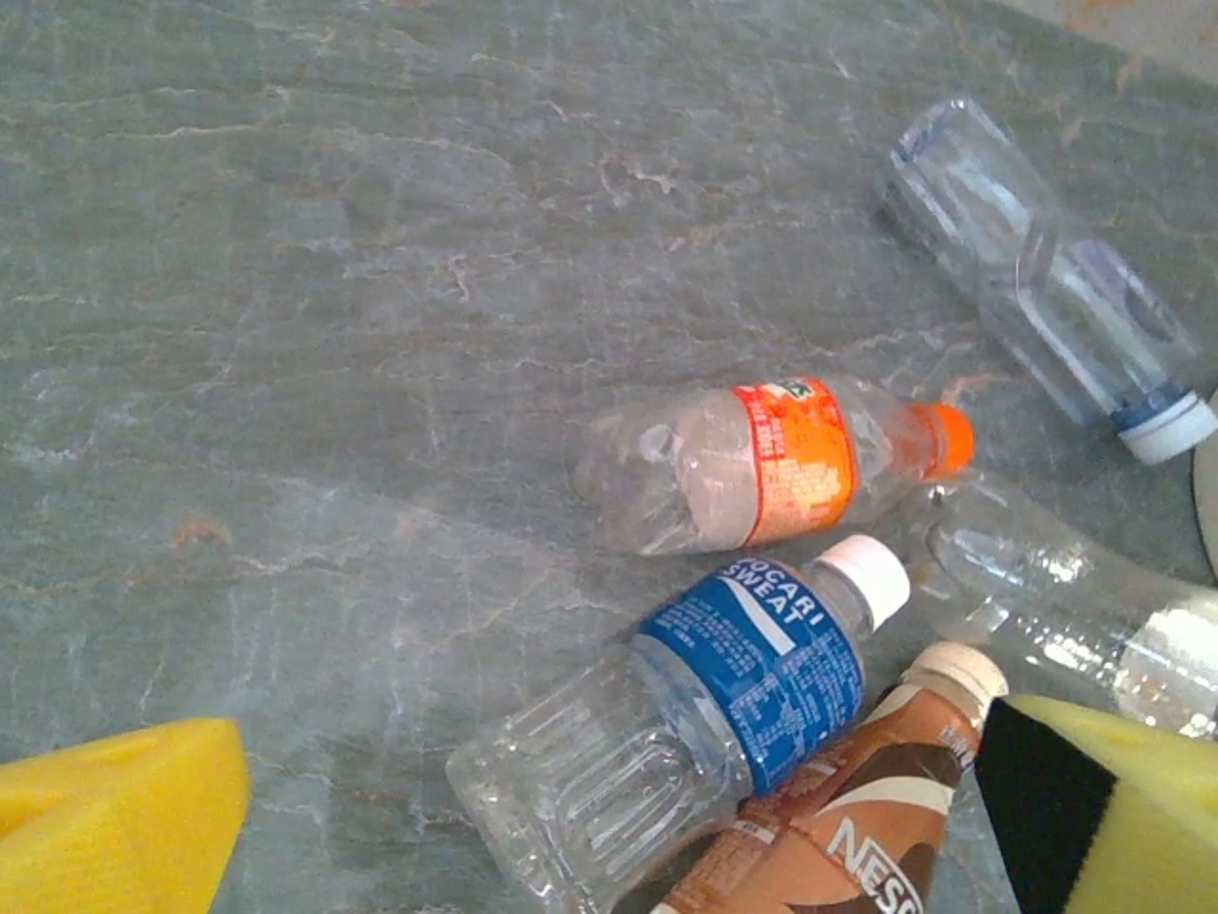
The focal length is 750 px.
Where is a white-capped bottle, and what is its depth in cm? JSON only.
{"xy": [695, 715], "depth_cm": 21.1}
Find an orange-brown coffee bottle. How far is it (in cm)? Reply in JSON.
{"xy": [844, 842], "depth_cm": 21.2}
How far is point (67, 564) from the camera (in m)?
0.247
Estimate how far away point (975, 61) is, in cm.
42.2
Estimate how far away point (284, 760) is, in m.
0.240
